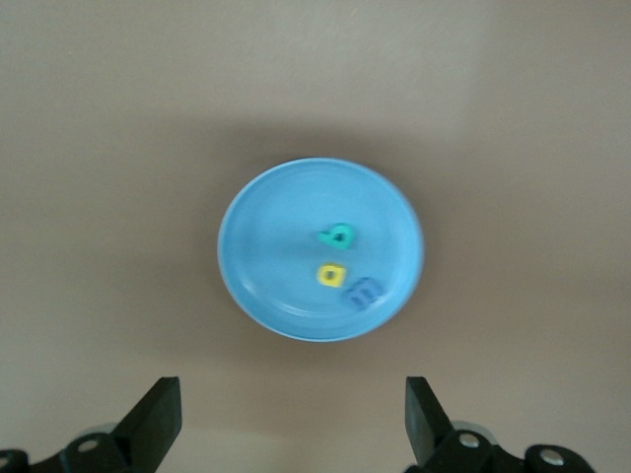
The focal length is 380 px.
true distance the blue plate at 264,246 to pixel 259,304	6.3 centimetres
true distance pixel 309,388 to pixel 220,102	34.0 centimetres
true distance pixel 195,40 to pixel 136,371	37.9 centimetres
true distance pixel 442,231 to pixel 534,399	26.5 centimetres
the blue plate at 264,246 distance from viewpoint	39.3 centimetres
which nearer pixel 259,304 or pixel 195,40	pixel 195,40
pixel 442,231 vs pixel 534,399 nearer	pixel 442,231
